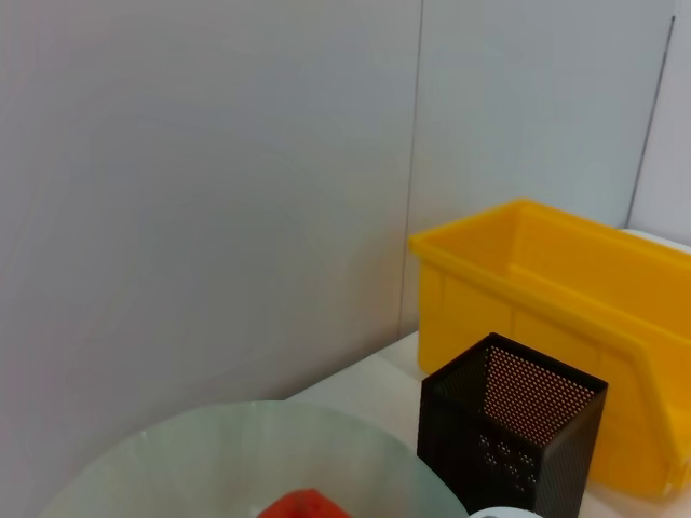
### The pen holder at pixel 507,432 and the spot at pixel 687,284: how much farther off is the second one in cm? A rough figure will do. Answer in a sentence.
It's 16 cm farther away.

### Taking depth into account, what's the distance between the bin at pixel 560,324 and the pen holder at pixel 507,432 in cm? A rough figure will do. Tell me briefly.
Somewhere around 12 cm.

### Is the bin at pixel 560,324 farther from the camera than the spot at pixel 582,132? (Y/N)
N.

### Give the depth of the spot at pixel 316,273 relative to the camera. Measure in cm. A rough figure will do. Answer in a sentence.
That's 50 cm.

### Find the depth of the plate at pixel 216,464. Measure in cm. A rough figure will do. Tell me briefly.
Roughly 40 cm.

